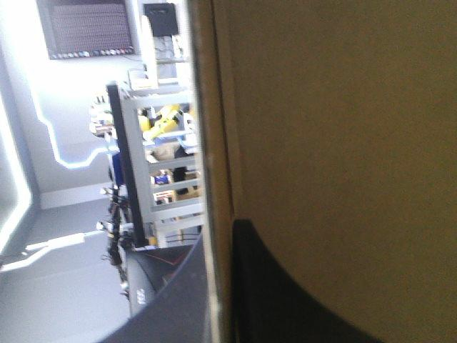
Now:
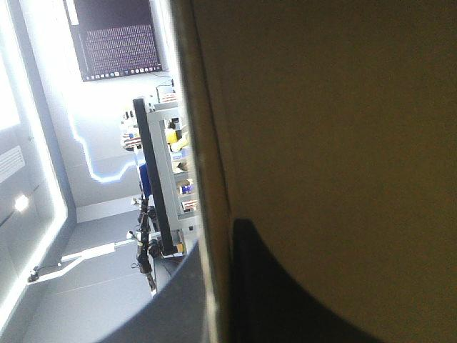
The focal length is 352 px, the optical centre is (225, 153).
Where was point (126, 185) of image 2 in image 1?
[95, 172]
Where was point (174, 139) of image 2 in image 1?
[147, 127]
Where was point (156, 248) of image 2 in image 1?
[127, 240]
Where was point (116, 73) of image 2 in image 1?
[86, 53]
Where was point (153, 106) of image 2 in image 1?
[127, 93]
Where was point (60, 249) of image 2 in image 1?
[24, 237]
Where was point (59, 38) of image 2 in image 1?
[25, 14]
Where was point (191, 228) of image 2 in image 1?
[163, 221]
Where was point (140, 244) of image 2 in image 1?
[111, 236]
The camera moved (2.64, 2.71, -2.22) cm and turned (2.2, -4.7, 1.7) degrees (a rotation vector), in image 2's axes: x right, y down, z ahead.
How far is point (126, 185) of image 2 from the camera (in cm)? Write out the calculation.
Same point in image 1: (95, 172)
Lens distortion: small
With the camera's turn undone = (95, 172) rotated by (-2.2, 4.7, -1.7) degrees = (127, 188)
Disparity in y = 188 - 185 = 3 px, too small to triangulate
Estimated depth ≈ 450.5 cm
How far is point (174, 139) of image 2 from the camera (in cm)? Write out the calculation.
Same point in image 1: (147, 127)
Lens distortion: small
With the camera's turn undone = (147, 127) rotated by (-2.2, 4.7, -1.7) degrees = (176, 143)
Disparity in y = 143 - 139 = 4 px, too small to triangulate
Estimated depth ≈ 326.3 cm
